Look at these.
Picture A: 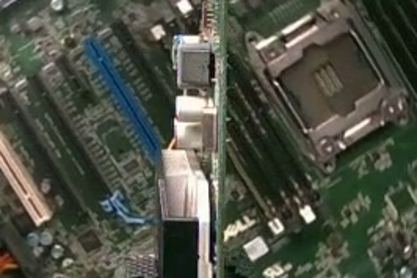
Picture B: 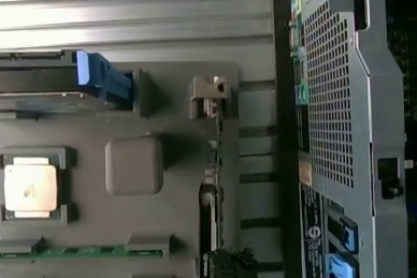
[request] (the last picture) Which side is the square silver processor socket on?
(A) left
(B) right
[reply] (A) left
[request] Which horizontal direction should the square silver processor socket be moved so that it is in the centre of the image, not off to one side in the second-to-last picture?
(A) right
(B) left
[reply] (B) left
